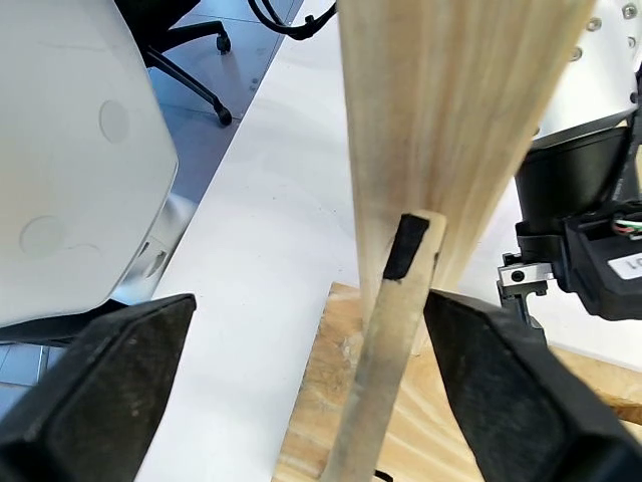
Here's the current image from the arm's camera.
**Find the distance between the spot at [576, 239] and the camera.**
Roughly 125 mm.

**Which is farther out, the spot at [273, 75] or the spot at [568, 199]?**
The spot at [273, 75] is farther.

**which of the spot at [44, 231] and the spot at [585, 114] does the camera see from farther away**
The spot at [44, 231] is further away.

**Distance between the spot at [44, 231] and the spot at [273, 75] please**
Just about 251 mm.

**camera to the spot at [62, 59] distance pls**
The depth is 129 mm.

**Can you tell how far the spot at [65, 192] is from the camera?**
Depth: 149 mm.

